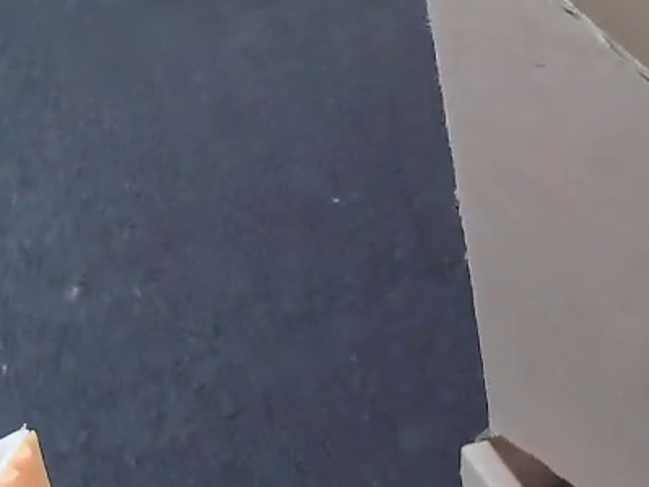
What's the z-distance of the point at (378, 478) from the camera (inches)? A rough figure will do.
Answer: around 10 in
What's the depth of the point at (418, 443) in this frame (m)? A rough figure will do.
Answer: around 0.27 m
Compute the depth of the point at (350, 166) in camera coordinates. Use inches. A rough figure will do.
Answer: around 12 in
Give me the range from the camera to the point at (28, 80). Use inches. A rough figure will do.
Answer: around 13 in
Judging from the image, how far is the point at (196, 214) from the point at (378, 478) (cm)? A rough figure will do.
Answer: around 11 cm
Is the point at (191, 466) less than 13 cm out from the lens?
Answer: no
